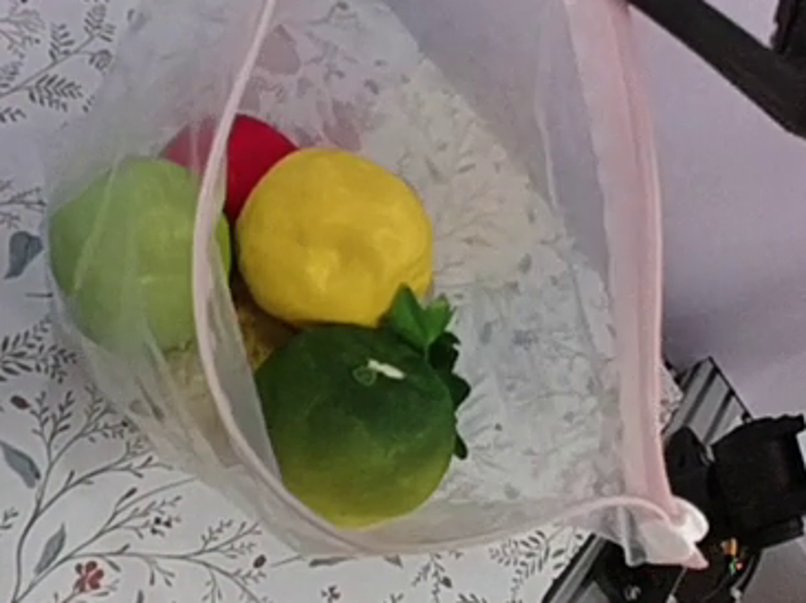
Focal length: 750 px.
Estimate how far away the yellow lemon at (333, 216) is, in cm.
27.5
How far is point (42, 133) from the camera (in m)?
0.44
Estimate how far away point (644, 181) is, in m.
0.16
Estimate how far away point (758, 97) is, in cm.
14.4
